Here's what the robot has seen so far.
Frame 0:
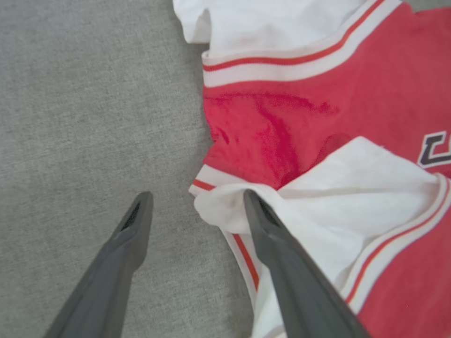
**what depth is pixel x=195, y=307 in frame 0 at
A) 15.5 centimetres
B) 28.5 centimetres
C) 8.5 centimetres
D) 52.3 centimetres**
A) 15.5 centimetres

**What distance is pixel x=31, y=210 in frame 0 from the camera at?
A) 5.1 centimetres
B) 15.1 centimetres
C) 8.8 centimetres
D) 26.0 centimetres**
B) 15.1 centimetres

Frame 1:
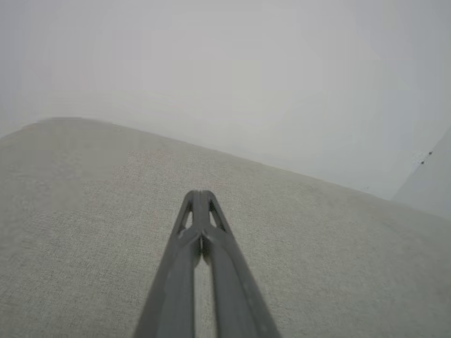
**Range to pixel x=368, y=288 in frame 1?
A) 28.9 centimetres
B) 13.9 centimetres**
A) 28.9 centimetres

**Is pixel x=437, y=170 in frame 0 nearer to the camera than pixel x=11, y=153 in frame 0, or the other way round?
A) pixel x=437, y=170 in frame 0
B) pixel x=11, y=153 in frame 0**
B) pixel x=11, y=153 in frame 0

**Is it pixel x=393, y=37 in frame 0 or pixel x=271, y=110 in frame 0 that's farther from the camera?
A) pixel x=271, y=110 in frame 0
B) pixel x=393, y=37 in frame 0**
B) pixel x=393, y=37 in frame 0

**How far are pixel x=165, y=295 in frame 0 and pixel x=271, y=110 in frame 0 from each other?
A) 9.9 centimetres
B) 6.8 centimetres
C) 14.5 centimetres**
C) 14.5 centimetres

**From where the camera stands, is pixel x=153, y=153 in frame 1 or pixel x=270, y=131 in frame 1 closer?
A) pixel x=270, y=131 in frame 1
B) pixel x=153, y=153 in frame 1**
B) pixel x=153, y=153 in frame 1

